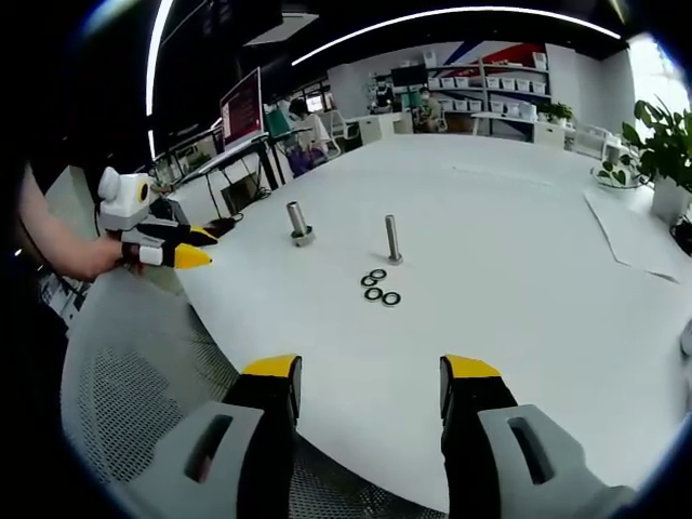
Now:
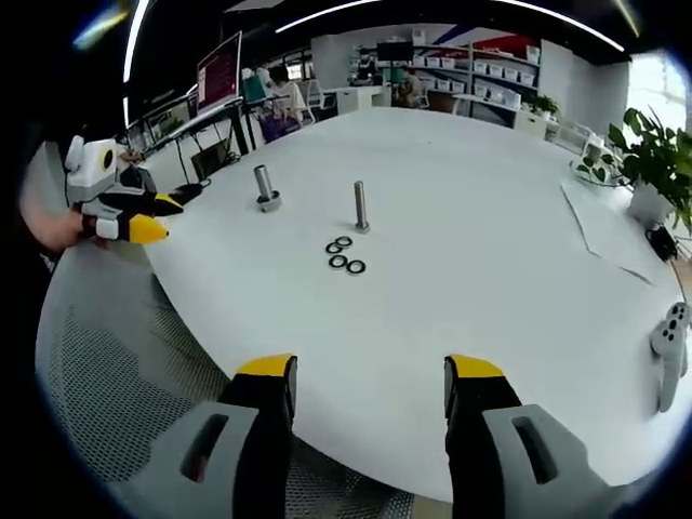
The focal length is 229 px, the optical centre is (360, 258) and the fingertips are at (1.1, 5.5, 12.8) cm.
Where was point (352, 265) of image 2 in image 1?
[387, 297]
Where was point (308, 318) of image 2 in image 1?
[345, 348]
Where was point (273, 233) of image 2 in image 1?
[307, 267]
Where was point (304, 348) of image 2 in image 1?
[331, 370]
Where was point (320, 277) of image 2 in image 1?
[355, 309]
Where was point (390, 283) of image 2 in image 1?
[425, 313]
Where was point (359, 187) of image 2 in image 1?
[390, 220]
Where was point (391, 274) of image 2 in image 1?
[425, 303]
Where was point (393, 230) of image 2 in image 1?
[425, 260]
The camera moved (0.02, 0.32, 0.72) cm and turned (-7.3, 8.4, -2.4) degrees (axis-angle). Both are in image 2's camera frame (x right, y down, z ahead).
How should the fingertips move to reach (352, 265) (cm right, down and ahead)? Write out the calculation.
In image 1: (387, 297)
Lens distortion: small
With the camera's turn undone = (387, 297) rotated by (7.3, -8.4, 2.4) degrees = (352, 268)
Disparity in y = 268 − 265 = 3 px, too small to triangulate
Depth by eye ≈ 22.8 cm
Right of the camera = (x − centre x) × depth / focal length = (352 − 360) × 22.8 / 229 = -0.8 cm
Down from the camera = (y − centre y) × depth / focal length = (265 − 258) × 22.8 / 229 = 0.7 cm
Offset = (right, down, depth) − fingertips = (-0.8, 0.7, 22.8) − (1.1, 5.5, 12.8) = (-1.9, -4.8, 10.0) cm
Between the fingers? no
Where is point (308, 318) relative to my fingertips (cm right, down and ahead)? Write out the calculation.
In image 1: (345, 348)
Lens distortion: small
With the camera's turn undone = (345, 348) rotated by (7.3, -8.4, 2.4) degrees = (309, 316)
Disparity in y = 316 − 318 = -2 px, too small to triangulate
Depth by eye ≈ 18.8 cm
Right of the camera ≈ -4.4 cm
Down from the camera ≈ 5.1 cm
Offset = (right, down, depth) − fingertips = (-4.4, 5.1, 18.8) − (1.1, 5.5, 12.8) = (-5.5, -0.4, 6.0) cm
Between the fingers? no
